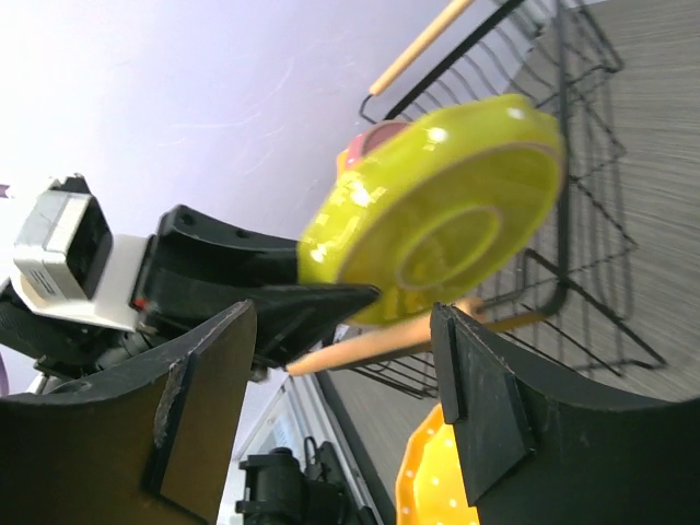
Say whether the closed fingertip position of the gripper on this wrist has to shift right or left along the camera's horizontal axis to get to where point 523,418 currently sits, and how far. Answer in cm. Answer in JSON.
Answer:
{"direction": "right", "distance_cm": 3.4}

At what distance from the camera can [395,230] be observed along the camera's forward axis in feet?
0.755

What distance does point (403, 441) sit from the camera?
1.776 ft

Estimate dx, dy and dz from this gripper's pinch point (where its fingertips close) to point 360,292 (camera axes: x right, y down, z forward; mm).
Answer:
(8, -1, 93)

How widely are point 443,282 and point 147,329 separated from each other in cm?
17.6

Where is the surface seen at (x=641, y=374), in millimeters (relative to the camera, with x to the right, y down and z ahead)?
(246, 96, 360)

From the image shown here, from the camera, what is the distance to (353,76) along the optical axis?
0.668 meters

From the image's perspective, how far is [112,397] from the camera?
6.4 cm

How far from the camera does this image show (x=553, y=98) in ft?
1.917

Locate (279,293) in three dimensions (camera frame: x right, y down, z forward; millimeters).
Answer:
(-40, 18, 238)

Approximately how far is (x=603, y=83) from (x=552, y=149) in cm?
41.6

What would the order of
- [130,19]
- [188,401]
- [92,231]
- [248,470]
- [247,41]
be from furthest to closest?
1. [247,41]
2. [130,19]
3. [248,470]
4. [92,231]
5. [188,401]

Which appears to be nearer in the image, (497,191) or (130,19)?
(497,191)

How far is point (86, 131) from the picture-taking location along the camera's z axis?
1.901ft

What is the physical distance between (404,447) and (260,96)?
0.531 m

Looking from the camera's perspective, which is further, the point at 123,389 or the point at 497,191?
the point at 497,191

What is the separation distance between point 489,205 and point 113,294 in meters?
0.207

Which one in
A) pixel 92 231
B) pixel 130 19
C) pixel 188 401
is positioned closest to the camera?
pixel 188 401

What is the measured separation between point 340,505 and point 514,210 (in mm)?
474

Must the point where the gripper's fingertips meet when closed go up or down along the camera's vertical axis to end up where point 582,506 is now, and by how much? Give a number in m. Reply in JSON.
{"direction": "down", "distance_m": 0.018}

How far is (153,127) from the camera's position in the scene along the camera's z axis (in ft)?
1.986

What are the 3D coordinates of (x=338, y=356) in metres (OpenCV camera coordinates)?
(-0.011, 0.078, 0.356)

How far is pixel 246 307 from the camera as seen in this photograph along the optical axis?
0.140m

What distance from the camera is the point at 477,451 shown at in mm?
106

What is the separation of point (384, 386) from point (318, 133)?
1.323 feet

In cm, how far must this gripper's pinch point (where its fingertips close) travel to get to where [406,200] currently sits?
8.7

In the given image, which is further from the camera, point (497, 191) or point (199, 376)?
point (497, 191)
